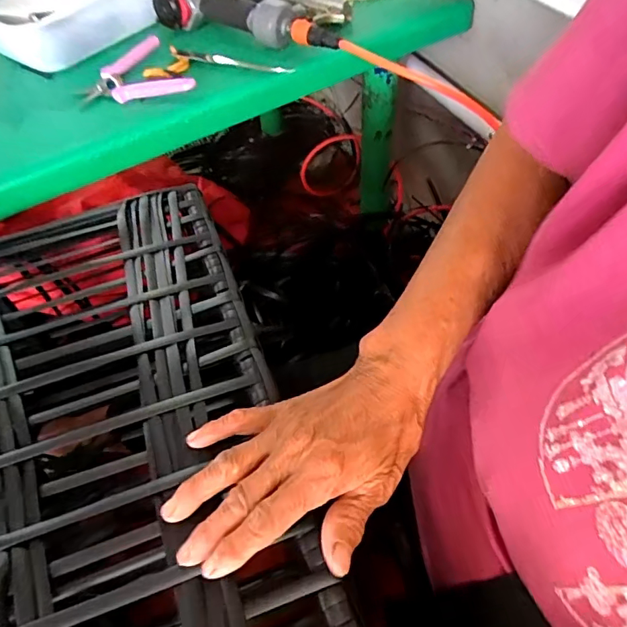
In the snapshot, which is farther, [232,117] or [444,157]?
[444,157]

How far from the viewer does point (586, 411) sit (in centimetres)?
18.7

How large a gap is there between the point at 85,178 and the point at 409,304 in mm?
419

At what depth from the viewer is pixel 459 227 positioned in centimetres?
32.9

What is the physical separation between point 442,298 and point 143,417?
0.699ft

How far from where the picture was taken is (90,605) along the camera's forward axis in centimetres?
25.9

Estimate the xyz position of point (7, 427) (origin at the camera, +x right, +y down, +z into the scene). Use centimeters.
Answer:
(-21.1, 7.9, 33.4)

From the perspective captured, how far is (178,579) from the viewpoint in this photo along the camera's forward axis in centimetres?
26.2

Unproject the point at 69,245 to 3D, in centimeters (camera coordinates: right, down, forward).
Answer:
(-22.7, -6.3, 45.1)

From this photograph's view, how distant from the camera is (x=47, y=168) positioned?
526 millimetres

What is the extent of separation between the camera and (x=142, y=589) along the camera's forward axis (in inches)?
10.33

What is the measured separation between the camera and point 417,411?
0.941 feet

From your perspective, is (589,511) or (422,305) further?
(422,305)

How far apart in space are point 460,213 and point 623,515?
215mm

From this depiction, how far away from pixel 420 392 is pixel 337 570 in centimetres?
10.8

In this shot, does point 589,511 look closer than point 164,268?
Yes

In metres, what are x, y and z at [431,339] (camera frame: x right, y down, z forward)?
(0.072, 0.016, 0.293)

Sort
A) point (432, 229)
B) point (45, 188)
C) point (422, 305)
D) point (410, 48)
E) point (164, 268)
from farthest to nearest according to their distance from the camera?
1. point (432, 229)
2. point (410, 48)
3. point (45, 188)
4. point (164, 268)
5. point (422, 305)

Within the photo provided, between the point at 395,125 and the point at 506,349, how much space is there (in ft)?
2.244

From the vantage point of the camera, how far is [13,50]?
2.001ft

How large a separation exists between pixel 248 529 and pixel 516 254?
0.235m

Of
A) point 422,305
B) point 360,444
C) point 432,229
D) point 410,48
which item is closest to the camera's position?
point 360,444

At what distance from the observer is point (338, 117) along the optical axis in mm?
1183
